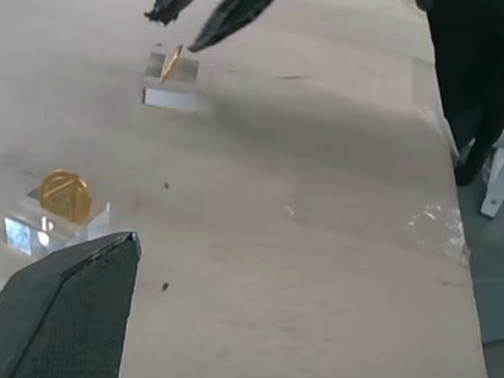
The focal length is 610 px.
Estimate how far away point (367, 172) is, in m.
0.321
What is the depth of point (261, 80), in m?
0.370
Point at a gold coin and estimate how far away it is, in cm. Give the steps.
Position in the image: (63, 192)
Endpoints: (41, 182), (91, 206)
Size in pixels = √((91 − 41)² + (206 − 182)²) = 55 px
Real size ≈ 2.1 cm
Distance = focal length × real size ÷ size in pixels = 610 × 2.1 ÷ 55 = 23.3 cm
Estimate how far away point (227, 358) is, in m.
0.212
